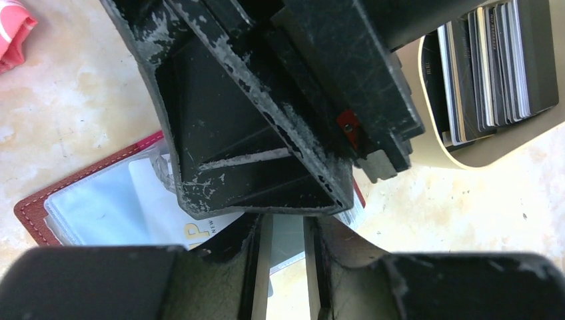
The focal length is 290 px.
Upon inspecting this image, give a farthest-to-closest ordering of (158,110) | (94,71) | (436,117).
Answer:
(436,117) > (94,71) > (158,110)

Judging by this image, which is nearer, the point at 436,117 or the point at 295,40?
the point at 295,40

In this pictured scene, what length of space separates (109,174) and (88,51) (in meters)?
0.06

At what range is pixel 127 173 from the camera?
0.14 meters

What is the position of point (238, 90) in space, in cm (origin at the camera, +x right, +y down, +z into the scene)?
(-1.3, -1.9, 7.7)

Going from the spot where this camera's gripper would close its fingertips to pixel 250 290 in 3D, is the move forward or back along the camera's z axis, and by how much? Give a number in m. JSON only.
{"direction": "back", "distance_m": 0.055}

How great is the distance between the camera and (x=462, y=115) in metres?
0.20

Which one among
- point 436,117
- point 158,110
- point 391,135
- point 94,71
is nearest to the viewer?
point 391,135

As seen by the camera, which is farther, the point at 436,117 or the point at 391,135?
the point at 436,117

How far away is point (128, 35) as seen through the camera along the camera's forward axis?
0.208ft

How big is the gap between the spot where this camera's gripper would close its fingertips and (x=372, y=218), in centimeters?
8.2

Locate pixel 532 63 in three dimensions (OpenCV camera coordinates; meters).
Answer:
(0.187, -0.074, 0.218)

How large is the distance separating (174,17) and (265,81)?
24mm

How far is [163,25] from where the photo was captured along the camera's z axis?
63mm

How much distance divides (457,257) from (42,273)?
46 mm

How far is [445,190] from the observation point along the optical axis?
8.84 inches

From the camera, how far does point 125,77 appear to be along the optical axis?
14.7 centimetres

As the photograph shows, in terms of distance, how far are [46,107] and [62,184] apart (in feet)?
0.12

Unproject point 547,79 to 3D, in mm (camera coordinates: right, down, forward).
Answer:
(210, -65, 230)

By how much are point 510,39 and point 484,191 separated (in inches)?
4.69

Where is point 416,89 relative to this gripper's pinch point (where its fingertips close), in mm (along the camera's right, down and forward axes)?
(73, -59, 13)

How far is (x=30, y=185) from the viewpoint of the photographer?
0.14 metres

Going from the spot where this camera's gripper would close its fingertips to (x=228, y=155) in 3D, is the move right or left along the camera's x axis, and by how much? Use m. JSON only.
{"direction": "left", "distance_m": 0.019}

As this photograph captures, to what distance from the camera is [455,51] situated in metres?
0.20

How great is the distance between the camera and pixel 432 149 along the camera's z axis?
174mm

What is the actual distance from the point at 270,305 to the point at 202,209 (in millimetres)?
96

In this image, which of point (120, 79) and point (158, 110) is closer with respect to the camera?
point (158, 110)
